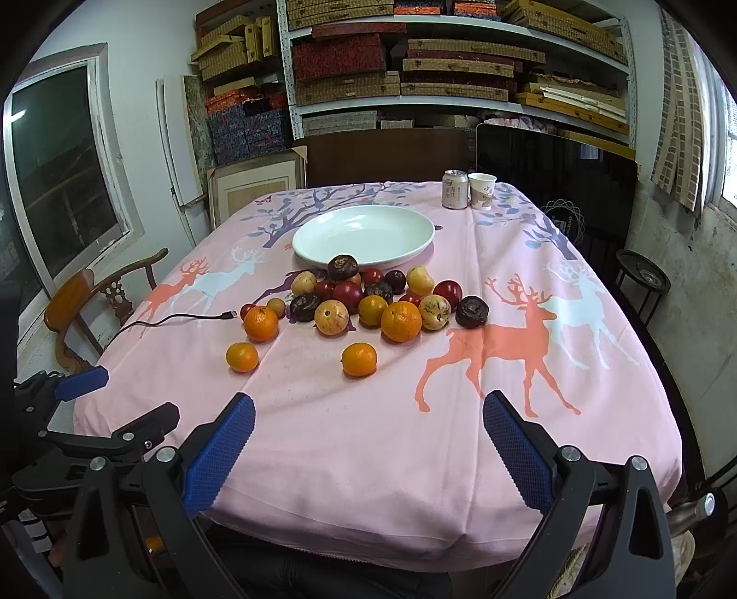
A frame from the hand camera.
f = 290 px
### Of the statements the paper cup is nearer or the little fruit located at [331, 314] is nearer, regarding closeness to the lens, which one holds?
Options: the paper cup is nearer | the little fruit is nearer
the little fruit is nearer

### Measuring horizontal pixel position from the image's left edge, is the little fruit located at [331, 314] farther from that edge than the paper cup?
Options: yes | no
no

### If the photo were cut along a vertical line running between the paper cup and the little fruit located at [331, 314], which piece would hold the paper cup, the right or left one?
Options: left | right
right

